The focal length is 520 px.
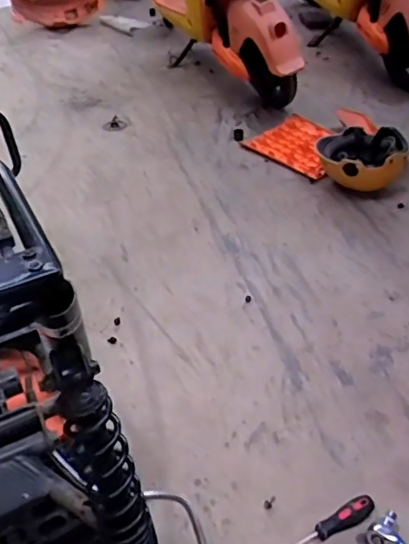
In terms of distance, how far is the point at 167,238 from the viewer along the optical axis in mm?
1453

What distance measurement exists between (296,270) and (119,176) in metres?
0.681

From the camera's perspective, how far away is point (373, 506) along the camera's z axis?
33.64 inches

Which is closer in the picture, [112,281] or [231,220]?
[112,281]

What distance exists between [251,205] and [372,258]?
39.3cm

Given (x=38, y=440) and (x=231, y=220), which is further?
(x=231, y=220)

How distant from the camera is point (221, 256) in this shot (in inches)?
54.37

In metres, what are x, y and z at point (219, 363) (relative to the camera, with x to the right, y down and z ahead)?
(0.033, 0.195, 1.113)

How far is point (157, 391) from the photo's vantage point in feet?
3.490

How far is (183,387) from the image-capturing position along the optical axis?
1069mm

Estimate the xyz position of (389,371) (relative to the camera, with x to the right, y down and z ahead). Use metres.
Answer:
(0.391, 0.210, 1.094)

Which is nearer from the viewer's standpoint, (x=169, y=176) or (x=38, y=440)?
(x=38, y=440)

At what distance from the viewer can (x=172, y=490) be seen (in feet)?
2.992

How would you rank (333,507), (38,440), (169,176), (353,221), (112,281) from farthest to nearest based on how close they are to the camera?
(169,176)
(353,221)
(112,281)
(333,507)
(38,440)

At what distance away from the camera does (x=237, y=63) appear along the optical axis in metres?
1.981

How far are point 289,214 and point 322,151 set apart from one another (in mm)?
282

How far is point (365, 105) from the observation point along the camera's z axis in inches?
89.48

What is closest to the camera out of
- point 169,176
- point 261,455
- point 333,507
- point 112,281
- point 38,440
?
point 38,440

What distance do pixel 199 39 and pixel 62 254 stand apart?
1.416m

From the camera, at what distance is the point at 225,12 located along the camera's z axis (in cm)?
186.5

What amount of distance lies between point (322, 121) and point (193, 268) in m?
0.974

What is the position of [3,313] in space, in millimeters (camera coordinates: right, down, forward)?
(-125, 26, 331)

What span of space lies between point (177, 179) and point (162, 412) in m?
0.868
